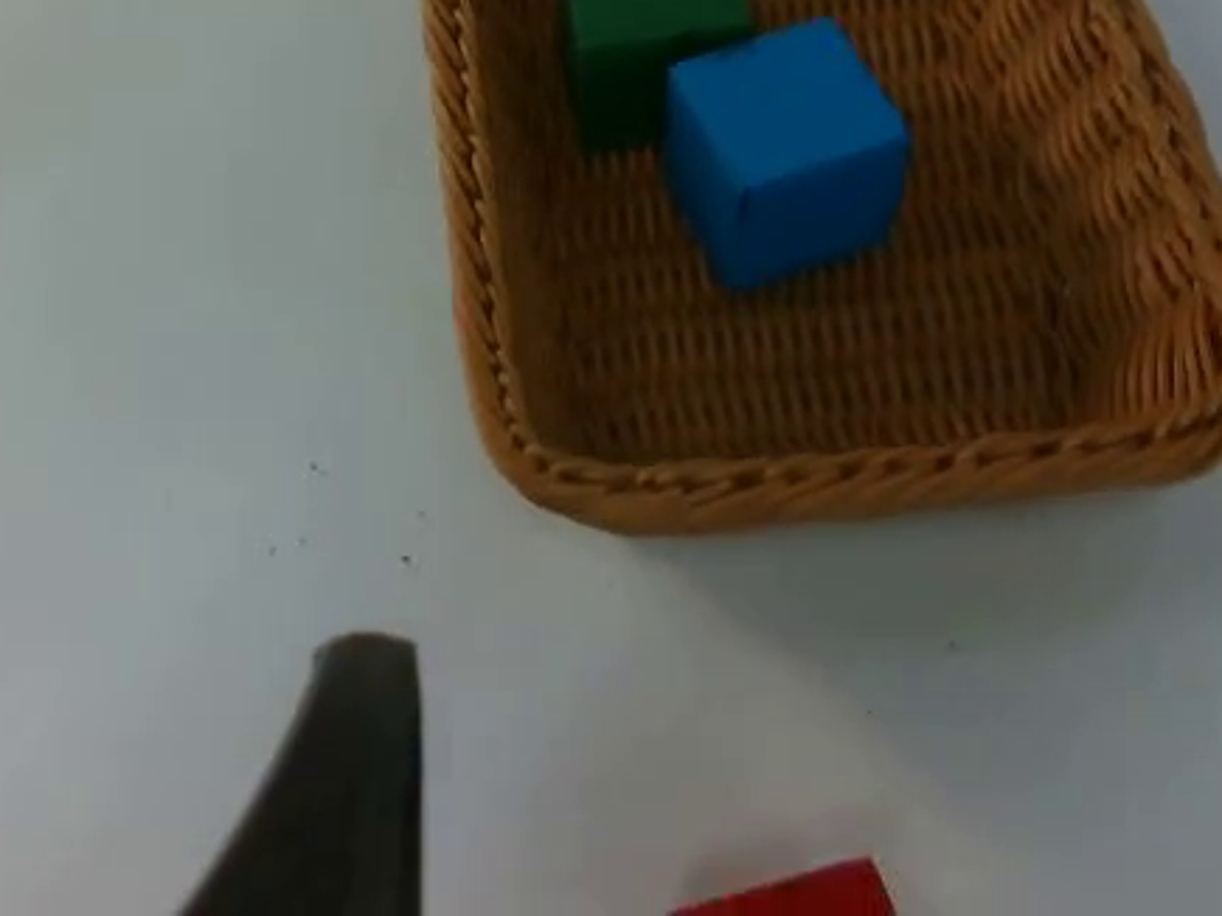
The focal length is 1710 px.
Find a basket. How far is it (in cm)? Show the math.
Pixel: (464, 214)
Opposite edges: (435, 141), (1166, 58)
Span in the image = sqrt((1166 - 435)**2 + (141 - 58)**2) = 736 px
True span ~ 19.7 cm
Depth = focal length * true span / span in the image = 1710 * 19.7 / 736 = 45.8 cm
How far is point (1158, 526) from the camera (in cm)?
46.4
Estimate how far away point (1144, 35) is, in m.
0.47
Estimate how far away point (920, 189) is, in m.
0.52
